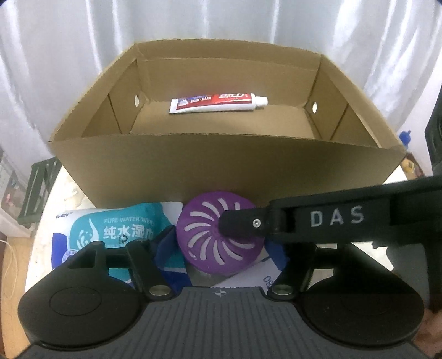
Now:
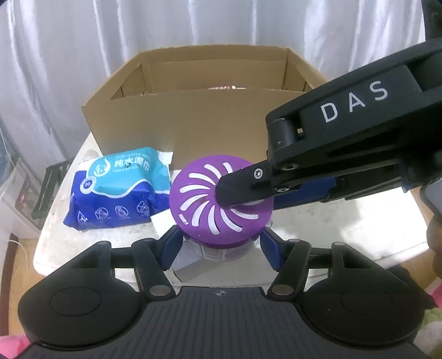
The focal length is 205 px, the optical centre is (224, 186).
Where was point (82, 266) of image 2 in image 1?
on the gripper
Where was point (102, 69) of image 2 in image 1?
[91, 60]
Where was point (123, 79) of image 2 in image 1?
[111, 82]
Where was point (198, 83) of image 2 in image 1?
[207, 87]
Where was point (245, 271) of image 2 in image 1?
hidden
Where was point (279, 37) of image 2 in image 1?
[304, 37]
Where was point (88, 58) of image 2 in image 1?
[76, 47]
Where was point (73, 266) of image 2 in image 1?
on the gripper
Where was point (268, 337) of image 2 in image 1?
on the gripper
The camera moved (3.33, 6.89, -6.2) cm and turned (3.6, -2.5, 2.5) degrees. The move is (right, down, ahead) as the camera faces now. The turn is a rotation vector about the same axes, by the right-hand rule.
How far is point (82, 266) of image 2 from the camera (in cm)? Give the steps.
Same point in image 1: it moves with the camera, so can't triangulate
Depth by eye ≈ 7.0 cm
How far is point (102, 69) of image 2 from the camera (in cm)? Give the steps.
Same point in image 1: (91, 60)
Lens distortion: too large to triangulate
Depth by eye ≈ 43.8 cm
